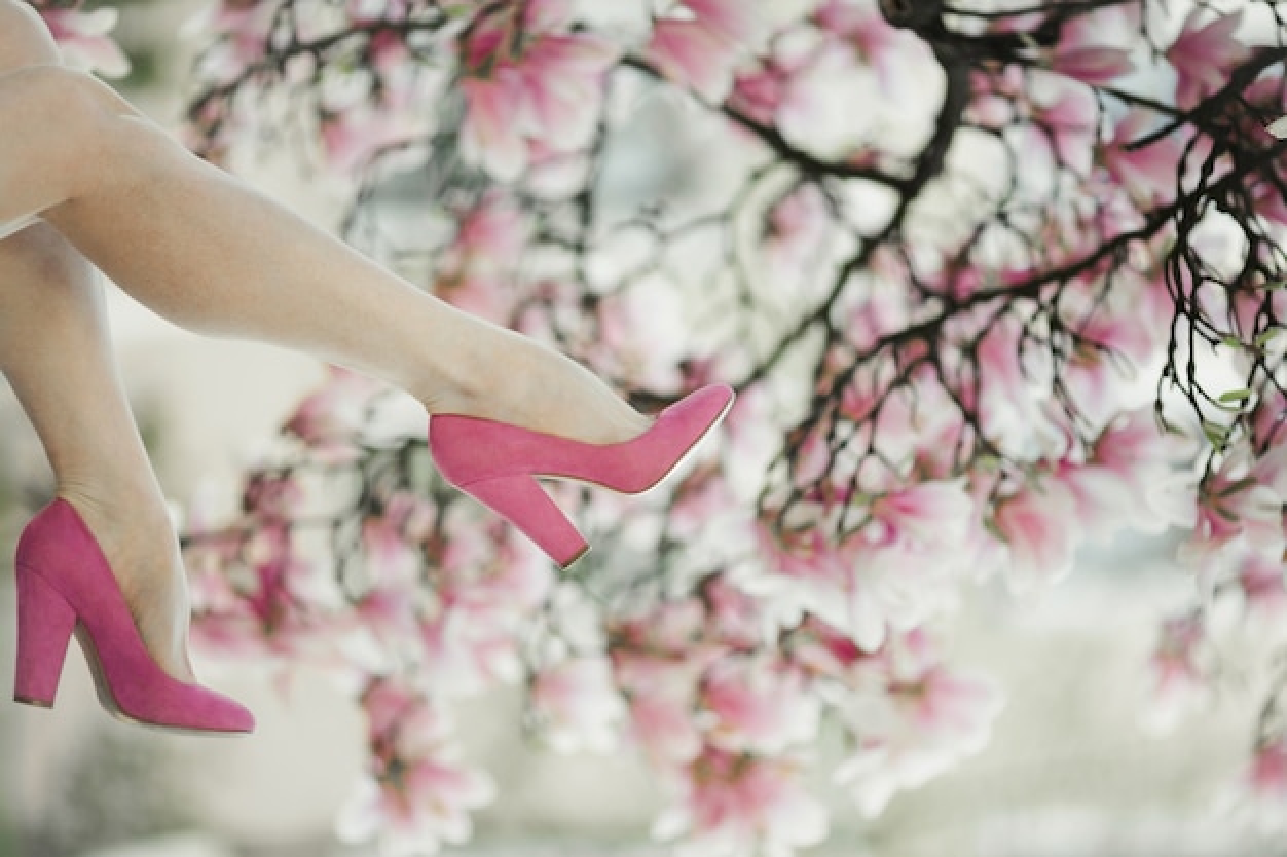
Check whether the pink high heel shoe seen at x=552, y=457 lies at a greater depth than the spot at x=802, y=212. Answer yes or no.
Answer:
No
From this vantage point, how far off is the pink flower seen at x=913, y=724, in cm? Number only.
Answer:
210.4
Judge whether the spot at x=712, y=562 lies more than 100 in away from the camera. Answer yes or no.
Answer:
No
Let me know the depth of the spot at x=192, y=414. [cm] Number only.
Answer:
221.3
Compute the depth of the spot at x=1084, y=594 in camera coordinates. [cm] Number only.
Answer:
222.8
